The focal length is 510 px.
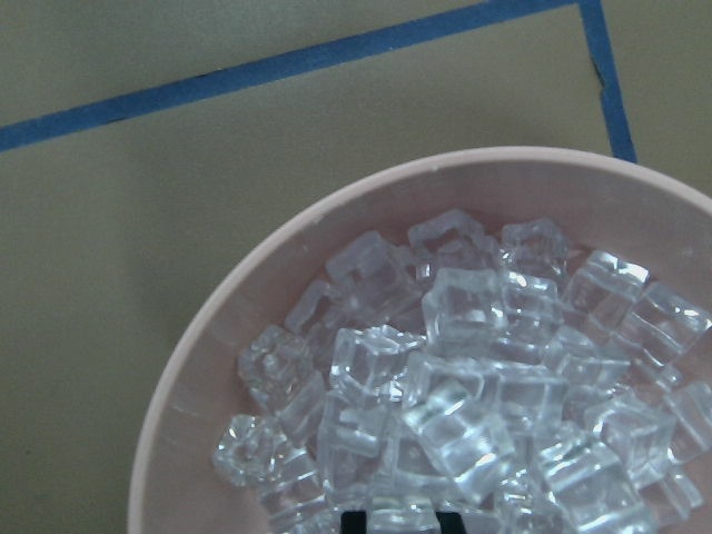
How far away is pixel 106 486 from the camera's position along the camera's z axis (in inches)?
9.00

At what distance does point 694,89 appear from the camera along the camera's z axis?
229mm

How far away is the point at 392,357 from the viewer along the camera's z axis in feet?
0.573

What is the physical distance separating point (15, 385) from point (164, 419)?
136mm

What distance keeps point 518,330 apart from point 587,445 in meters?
0.045

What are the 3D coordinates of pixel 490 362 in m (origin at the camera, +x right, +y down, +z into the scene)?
(0.045, 0.033, 0.175)

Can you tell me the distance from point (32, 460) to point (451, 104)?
9.55 inches

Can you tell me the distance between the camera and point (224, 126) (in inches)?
8.75

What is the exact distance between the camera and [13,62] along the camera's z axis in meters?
0.217

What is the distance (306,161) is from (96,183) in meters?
0.091

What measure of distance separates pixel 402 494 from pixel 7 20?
248 millimetres

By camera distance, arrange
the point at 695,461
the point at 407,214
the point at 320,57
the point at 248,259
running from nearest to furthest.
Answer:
1. the point at 248,259
2. the point at 407,214
3. the point at 695,461
4. the point at 320,57

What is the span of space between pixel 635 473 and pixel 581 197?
99 mm

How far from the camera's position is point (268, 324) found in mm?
179

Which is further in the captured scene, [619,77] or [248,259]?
[619,77]

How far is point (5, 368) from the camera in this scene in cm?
22.4

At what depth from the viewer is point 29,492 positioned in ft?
0.746

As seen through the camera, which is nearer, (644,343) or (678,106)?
(644,343)

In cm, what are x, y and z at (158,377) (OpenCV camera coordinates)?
(-8.8, 5.0, 22.7)

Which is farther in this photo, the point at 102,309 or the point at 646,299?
the point at 102,309

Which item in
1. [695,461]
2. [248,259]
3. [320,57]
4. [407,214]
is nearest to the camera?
[248,259]

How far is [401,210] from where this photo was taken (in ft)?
0.524

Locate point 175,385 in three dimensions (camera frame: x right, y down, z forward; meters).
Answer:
(-0.047, 0.031, 0.132)
